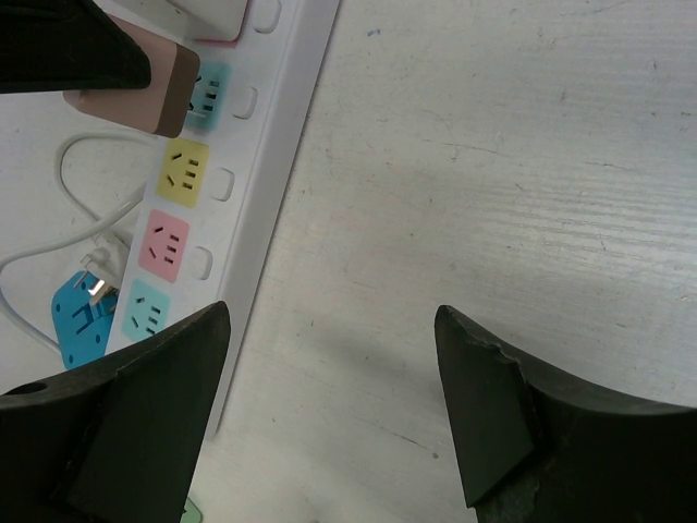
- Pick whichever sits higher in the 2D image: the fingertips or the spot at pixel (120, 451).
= the fingertips
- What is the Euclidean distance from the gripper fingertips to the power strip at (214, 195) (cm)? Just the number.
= 10.4
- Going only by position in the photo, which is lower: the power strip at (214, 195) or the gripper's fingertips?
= the gripper's fingertips
